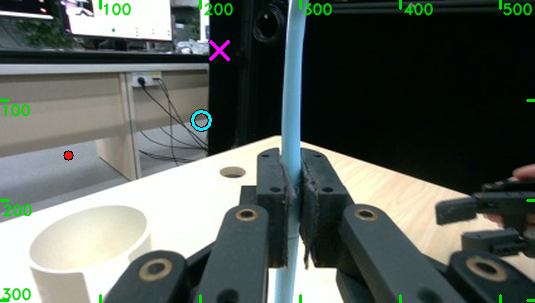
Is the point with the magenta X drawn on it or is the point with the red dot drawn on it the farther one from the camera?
point with the red dot drawn on it
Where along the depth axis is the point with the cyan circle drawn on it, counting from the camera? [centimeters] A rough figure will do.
189
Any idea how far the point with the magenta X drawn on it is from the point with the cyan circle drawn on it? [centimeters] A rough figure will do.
65
